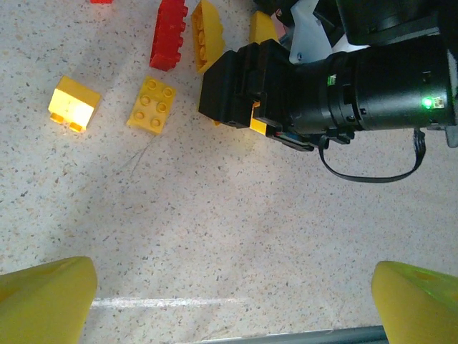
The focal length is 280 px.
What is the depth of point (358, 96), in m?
0.176
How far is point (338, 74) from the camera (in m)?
0.186
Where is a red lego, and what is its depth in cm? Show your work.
Location: (172, 11)
Edges: (155, 32), (180, 36)
Size in pixels = √((180 − 155)² + (36 − 32)²) = 25 px
Actual size ≈ 2.4 cm
Depth = focal length × actual size / size in pixels = 280 × 2.4 / 25 = 26.9 cm
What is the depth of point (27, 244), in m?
0.235
